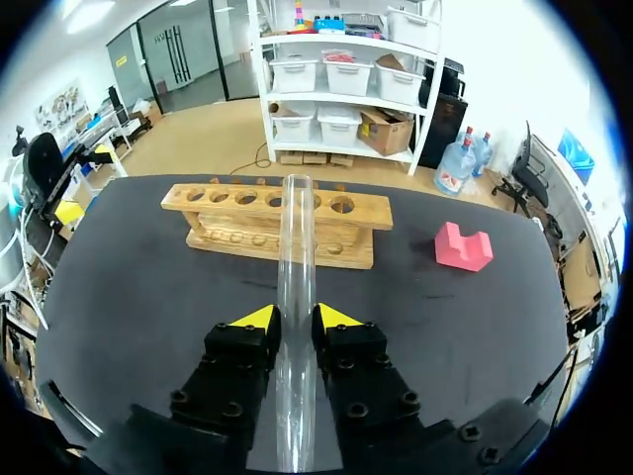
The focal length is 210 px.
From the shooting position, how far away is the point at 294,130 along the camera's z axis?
140.3 cm

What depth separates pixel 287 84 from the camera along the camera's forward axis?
1.100 metres

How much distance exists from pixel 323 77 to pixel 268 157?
0.825 metres

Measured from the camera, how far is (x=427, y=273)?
0.228 metres

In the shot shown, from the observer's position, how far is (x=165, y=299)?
0.700 feet

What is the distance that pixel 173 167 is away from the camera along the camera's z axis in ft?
5.780

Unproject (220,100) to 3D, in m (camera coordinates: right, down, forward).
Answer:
(-1.399, -2.195, 2.826)

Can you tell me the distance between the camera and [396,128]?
3.944 ft

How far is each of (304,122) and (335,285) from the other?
4.528 feet

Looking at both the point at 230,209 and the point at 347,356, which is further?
the point at 230,209

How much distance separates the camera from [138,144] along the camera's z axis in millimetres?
2285

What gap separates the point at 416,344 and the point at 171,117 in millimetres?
4178

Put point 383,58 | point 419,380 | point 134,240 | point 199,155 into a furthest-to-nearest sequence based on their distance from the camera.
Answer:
point 199,155, point 383,58, point 134,240, point 419,380

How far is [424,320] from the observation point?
0.635 feet

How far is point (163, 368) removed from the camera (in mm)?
160

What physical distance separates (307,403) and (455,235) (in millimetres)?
247

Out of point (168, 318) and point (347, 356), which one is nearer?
point (347, 356)

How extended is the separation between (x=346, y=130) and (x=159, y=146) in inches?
92.33

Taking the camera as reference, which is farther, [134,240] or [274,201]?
[134,240]

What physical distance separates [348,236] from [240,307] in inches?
5.58

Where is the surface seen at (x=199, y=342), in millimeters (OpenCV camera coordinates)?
(-114, 123, 185)

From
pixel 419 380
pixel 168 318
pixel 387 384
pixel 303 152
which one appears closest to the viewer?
pixel 387 384

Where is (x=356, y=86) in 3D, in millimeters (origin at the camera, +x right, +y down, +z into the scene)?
(330, -892, 1040)
